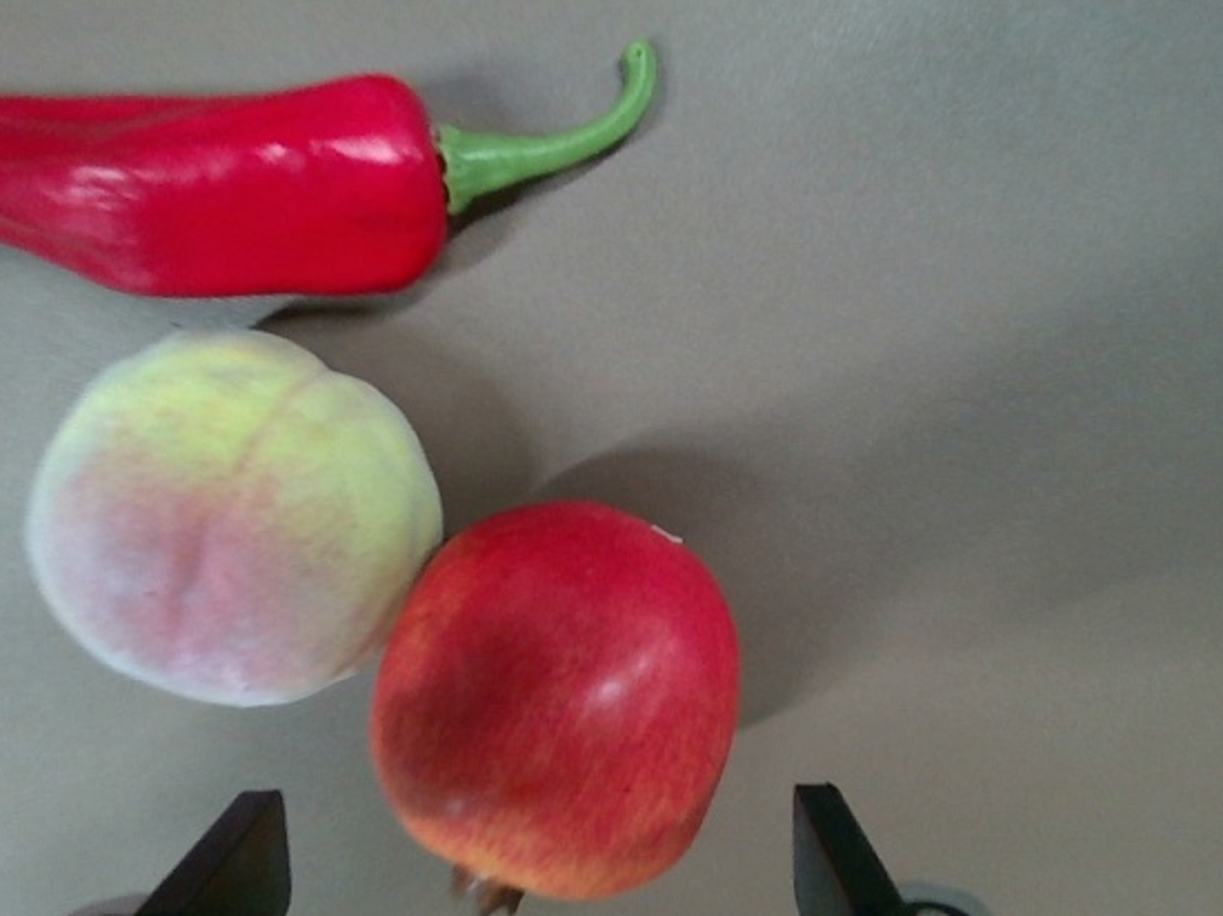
The fruit at (234, 514) — how wide is it in reality, in centimeters? Reply in plain English.
6.8 cm, roughly.
How far back from the lens is the chili at (323, 187), in centimeters? Reply in plain English.
Maybe 15.2 cm.
the depth at the fruit at (234, 514), in centimeters? Reply in plain English.
Around 14.7 cm.
